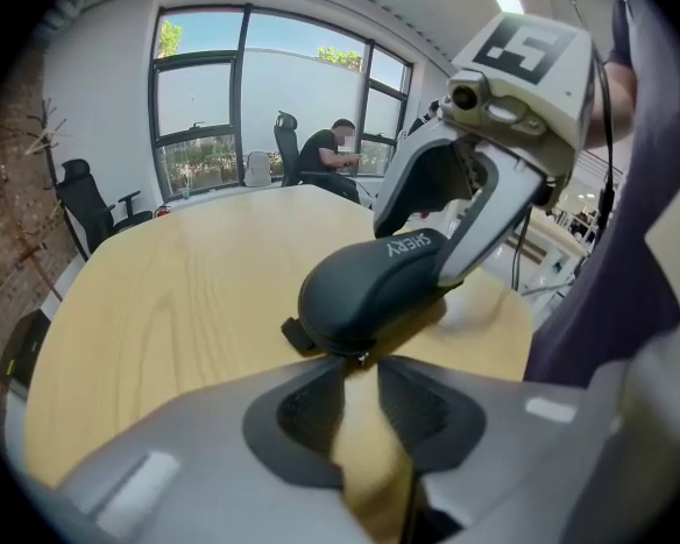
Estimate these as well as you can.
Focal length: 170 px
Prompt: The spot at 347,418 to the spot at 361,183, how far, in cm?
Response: 260.4 cm

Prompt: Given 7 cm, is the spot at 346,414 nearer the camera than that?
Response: no

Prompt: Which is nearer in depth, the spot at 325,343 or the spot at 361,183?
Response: the spot at 325,343

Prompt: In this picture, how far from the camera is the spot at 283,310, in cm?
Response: 14.7 cm

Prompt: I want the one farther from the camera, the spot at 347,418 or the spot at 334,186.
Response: the spot at 334,186

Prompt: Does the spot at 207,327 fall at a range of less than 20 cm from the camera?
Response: yes

